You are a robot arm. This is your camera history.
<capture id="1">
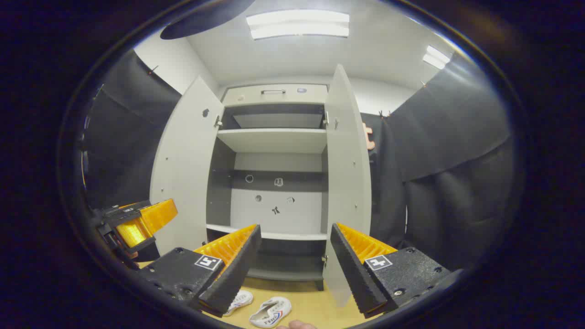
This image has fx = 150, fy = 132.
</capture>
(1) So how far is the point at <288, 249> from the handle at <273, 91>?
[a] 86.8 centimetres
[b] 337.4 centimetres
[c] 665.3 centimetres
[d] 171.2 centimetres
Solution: [a]
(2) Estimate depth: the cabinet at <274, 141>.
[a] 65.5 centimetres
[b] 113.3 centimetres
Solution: [a]
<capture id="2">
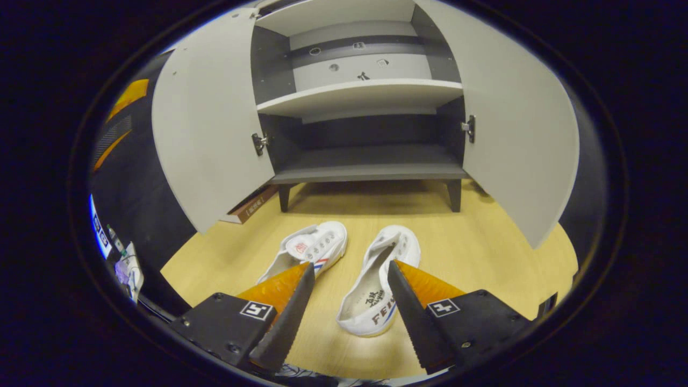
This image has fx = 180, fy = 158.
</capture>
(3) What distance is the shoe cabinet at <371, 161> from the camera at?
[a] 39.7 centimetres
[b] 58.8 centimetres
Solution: [a]
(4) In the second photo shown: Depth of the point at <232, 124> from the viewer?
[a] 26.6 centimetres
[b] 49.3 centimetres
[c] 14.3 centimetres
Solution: [a]
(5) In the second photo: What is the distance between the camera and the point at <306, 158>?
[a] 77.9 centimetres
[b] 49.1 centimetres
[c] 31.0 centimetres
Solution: [b]
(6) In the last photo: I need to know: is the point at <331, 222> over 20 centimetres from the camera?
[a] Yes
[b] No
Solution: [a]
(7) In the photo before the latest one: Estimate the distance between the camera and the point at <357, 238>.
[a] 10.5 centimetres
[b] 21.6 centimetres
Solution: [a]
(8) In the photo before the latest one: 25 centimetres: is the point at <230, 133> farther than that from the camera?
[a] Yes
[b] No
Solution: [a]
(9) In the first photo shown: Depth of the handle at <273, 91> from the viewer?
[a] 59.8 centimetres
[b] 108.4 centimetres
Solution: [a]
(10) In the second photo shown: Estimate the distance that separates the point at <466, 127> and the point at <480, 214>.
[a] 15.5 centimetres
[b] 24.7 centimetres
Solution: [b]
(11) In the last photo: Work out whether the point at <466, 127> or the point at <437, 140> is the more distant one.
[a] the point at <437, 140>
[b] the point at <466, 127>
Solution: [a]
